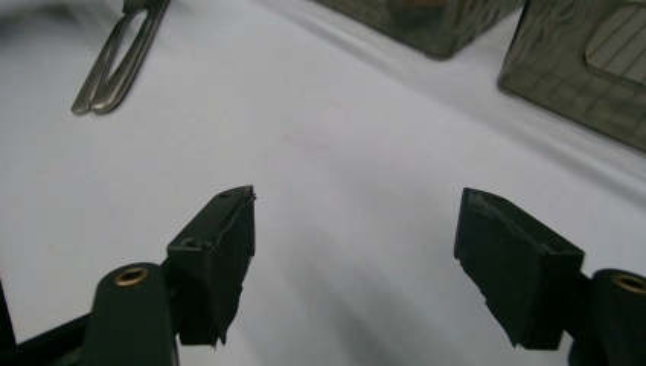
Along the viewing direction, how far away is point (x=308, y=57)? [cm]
23.1 cm
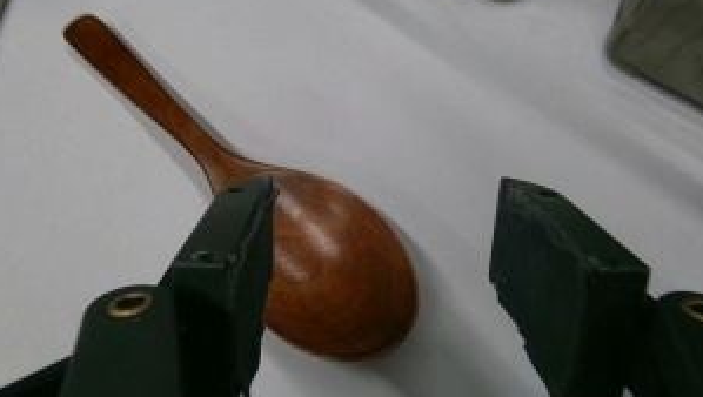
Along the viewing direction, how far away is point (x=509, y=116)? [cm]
15.8 cm
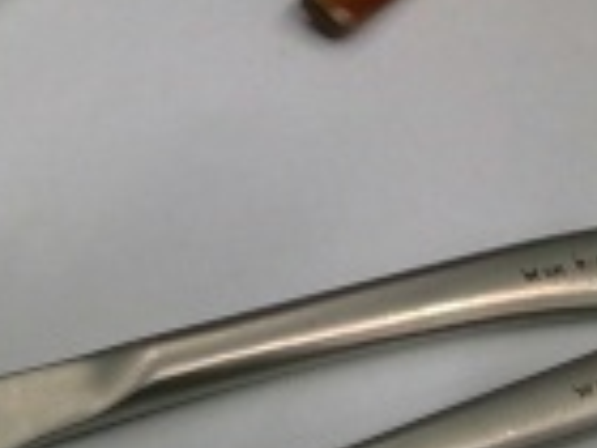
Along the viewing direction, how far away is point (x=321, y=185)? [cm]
18.4 cm
